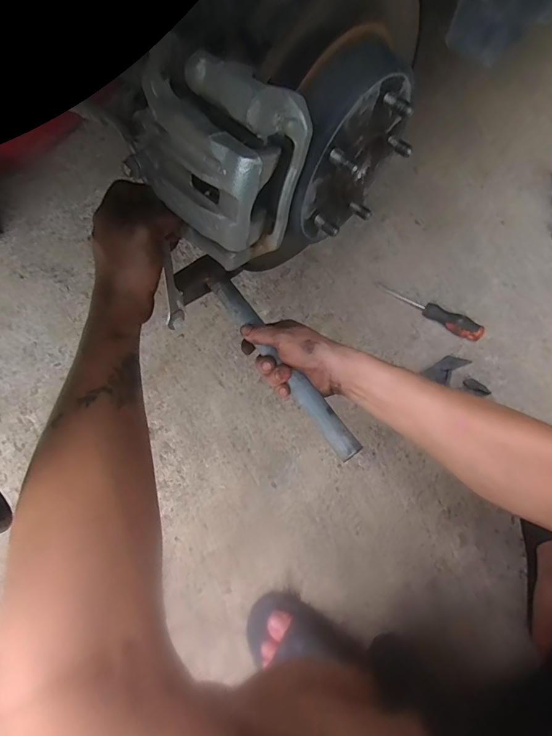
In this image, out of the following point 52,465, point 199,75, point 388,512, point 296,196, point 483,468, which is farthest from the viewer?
point 388,512

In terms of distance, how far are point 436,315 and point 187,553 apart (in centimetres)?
54.7

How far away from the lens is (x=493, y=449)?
37.6 cm

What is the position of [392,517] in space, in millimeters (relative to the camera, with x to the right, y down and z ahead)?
(170, 219, 601)

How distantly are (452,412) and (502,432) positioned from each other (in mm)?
44

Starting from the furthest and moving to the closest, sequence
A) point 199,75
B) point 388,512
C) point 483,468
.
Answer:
point 388,512 > point 483,468 > point 199,75

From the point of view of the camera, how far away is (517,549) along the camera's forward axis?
0.588 meters

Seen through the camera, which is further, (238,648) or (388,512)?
(388,512)

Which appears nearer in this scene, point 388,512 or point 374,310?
point 388,512

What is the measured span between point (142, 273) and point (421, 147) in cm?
70.6

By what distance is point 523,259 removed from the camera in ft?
2.482

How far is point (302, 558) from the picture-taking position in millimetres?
580

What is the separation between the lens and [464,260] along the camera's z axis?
2.492 ft

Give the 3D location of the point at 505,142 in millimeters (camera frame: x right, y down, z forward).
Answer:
(462, -454, 826)

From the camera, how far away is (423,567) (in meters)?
0.573

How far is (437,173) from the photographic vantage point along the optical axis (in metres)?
0.812

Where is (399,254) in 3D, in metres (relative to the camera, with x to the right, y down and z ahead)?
(0.229, -0.211, 0.764)

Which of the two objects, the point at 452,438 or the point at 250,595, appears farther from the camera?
the point at 250,595

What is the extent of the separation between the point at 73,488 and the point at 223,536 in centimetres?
41.8

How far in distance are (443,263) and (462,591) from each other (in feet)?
1.765

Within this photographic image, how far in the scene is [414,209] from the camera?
79.6cm

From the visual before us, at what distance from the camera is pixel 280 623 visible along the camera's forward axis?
52.6cm

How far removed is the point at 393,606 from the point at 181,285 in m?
0.505
